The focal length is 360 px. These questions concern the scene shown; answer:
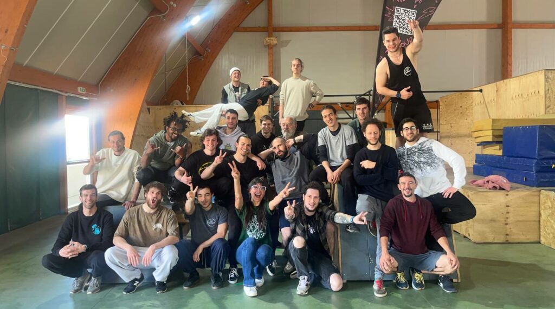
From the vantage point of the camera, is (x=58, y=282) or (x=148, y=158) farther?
(x=148, y=158)

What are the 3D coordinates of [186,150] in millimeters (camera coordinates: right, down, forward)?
(-1081, -45, 4266)

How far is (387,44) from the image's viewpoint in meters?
3.30

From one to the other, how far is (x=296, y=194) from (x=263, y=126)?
3.21ft

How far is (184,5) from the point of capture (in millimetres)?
6352

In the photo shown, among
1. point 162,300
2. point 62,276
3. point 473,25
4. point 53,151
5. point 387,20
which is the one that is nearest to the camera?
point 162,300

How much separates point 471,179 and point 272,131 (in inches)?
118

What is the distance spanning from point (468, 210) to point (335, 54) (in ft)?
27.5

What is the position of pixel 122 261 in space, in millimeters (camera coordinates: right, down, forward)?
(-1272, 879, 2934)

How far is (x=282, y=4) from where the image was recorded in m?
10.6

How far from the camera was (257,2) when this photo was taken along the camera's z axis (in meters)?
10.4

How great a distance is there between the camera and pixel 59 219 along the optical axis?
5660mm

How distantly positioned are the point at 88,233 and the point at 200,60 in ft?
25.8

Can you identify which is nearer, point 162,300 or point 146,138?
point 162,300

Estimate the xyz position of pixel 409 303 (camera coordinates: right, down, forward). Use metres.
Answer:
(1.00, 1.14, 2.72)

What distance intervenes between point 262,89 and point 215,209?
2.13m

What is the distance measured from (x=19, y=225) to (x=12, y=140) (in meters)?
1.22

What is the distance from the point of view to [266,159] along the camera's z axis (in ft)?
12.6

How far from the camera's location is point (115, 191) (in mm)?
3734

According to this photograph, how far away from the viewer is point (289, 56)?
10.6 m

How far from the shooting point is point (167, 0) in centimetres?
620

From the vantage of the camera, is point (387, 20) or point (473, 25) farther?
point (473, 25)

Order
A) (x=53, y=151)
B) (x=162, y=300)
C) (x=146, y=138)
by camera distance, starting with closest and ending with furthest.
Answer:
(x=162, y=300) → (x=53, y=151) → (x=146, y=138)
